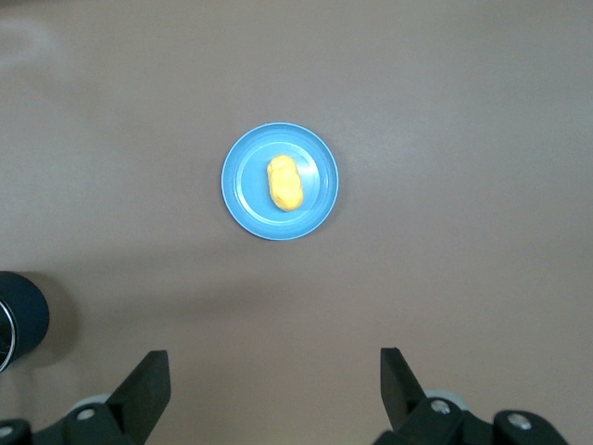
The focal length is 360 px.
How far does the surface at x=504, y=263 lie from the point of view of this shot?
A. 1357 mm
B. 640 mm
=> B
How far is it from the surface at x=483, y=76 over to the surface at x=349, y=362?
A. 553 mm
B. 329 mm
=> A
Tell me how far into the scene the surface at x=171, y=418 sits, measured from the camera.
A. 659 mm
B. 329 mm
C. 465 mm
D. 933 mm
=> A
